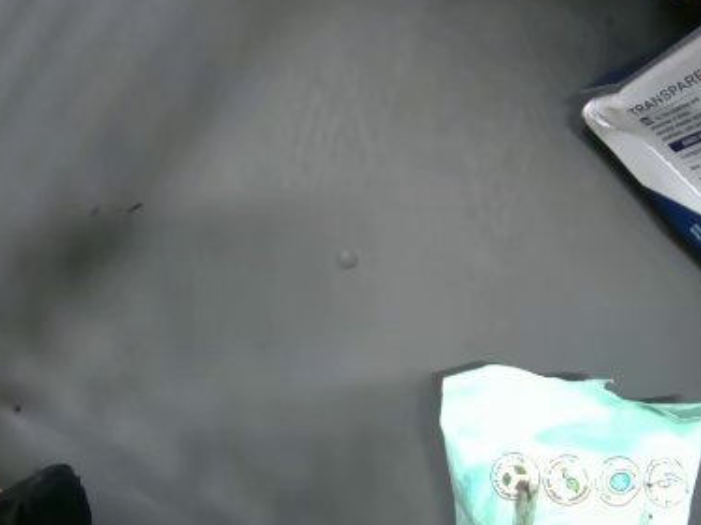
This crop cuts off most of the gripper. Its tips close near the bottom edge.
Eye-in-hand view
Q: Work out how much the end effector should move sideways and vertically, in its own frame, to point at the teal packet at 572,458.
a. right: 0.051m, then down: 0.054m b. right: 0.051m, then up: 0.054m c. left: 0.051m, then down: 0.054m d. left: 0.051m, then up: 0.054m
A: a. right: 0.051m, then down: 0.054m
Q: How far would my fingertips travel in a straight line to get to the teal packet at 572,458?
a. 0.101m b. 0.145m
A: a. 0.101m
